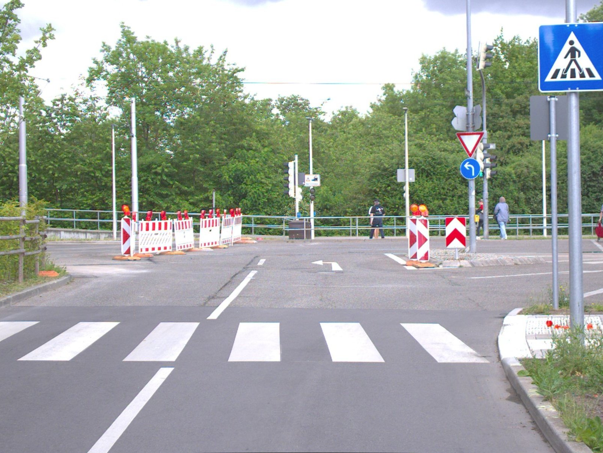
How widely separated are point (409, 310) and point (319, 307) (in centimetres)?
136

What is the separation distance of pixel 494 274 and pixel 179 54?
43.1 metres

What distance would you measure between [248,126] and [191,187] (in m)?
4.66

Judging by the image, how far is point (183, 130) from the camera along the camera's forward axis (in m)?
65.9

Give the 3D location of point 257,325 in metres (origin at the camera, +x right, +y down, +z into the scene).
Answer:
(-0.55, 1.23, 16.24)

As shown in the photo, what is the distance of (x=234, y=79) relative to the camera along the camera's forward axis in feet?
218

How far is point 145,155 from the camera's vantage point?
65.5m

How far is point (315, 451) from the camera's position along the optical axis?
8.11m

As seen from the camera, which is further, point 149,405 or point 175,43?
point 175,43

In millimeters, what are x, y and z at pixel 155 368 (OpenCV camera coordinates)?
(-1360, 1307, 12000)

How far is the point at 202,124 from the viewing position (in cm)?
6584

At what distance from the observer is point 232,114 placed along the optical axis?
66.9 meters

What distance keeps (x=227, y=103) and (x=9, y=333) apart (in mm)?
53625

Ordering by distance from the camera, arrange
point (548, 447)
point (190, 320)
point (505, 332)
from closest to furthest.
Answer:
point (548, 447)
point (505, 332)
point (190, 320)

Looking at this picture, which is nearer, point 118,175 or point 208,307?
point 208,307

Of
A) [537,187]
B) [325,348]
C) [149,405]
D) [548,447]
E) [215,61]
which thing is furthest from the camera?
[215,61]

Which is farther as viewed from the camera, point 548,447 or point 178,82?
point 178,82

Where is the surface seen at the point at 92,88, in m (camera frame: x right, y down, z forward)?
(-11.57, -7.58, 71.49)

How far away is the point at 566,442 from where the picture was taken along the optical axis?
26.4 feet

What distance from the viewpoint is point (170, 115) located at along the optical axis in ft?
225

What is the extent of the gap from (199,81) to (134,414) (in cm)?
5740

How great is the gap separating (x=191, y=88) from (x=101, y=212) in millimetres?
8212

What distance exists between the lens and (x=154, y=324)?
16.3m
